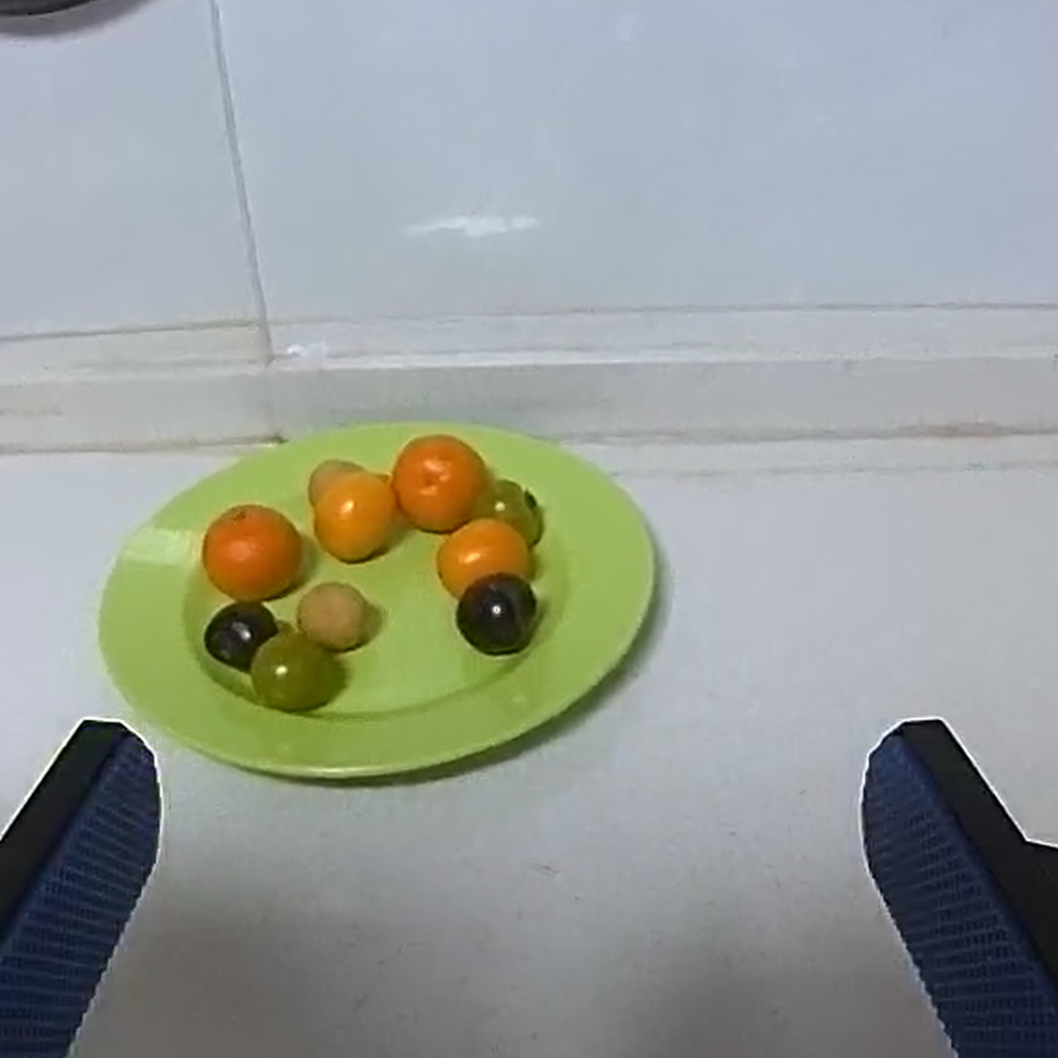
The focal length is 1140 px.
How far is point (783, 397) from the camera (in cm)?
53.3
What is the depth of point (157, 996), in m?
0.296
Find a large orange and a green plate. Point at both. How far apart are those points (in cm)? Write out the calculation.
Large orange: at (438, 472), depth ≈ 47.2 cm
Green plate: at (417, 697), depth ≈ 39.9 cm
Offset in the image plane ≈ 7.8 cm
Depth offset = 47.2 − 39.9 = 7.3 cm
Total distance = √(offset in the image plane² + depth offset²) = √(7.8² + 7.3²) = 10.7 cm
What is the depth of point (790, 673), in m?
0.402
